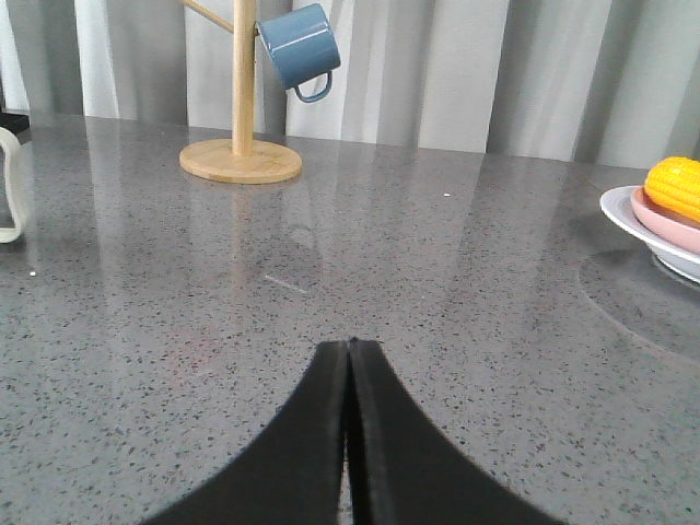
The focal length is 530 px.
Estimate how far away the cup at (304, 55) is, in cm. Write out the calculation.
Actual size ≈ 6.5 cm
Endpoints: (275, 65), (336, 45)
Size in the image = √((336 - 275)² + (65 - 45)²) = 64 px
Distance = focal length · actual size / size in the image = 530 · 6.5 / 64 = 53.8 cm
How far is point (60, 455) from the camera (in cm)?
22.5
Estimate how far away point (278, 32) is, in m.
0.52
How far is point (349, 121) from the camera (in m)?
0.72
